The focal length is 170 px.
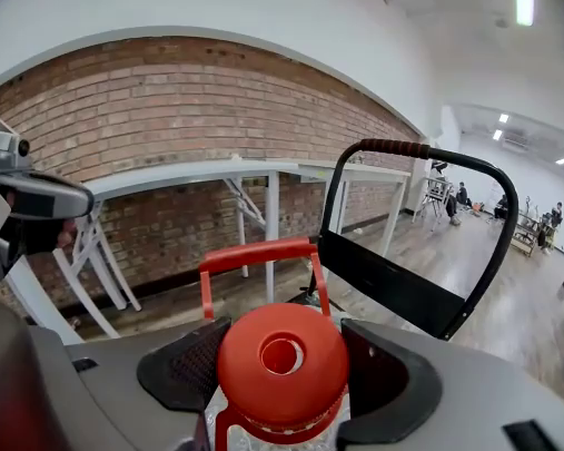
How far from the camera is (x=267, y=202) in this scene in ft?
2.03

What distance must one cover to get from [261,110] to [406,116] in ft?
6.08

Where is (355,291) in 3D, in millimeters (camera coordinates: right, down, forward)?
(491, 431, 1013)

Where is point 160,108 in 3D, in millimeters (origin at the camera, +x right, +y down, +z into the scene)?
(-592, -589, 642)

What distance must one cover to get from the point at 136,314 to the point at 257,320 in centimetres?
116.9

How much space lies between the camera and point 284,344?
7.1 cm

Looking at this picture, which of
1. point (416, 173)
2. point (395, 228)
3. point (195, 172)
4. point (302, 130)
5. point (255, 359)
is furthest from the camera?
point (416, 173)

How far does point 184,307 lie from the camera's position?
32.97 inches

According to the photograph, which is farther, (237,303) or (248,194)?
(248,194)

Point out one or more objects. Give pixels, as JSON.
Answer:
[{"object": "cap", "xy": [283, 363]}]

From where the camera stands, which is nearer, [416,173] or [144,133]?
[144,133]

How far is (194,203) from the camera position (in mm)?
902

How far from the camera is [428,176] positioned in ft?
8.01

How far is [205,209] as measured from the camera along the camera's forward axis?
0.95 m

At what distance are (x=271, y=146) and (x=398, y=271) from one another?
0.99 m

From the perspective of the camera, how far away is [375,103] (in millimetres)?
1420

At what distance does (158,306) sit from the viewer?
81.3 cm

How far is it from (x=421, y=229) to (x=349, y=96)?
2026mm
